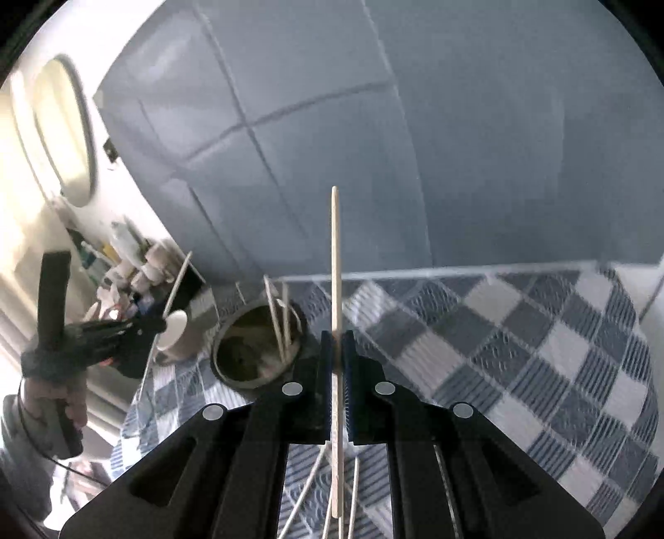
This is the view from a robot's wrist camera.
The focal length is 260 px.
[request] Which of these two is further from the camera: the surface at (338, 81), the surface at (509, 216)?
[reply] surface at (509, 216)
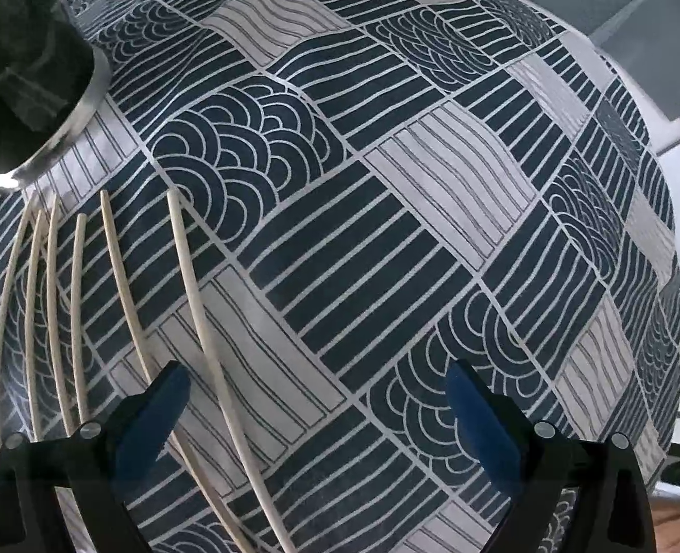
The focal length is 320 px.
[request] Which of these two is further from the camera: the surface at (265, 436), the surface at (313, 101)?
[reply] surface at (313, 101)
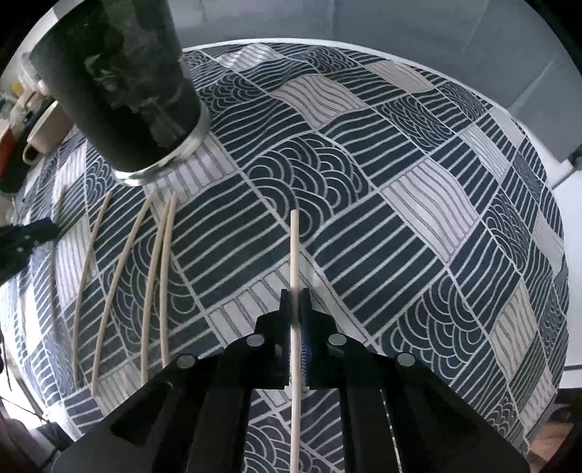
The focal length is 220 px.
[request] Which of these two is further from the camera: the surface at (230, 77), the surface at (153, 249)?
[reply] surface at (230, 77)
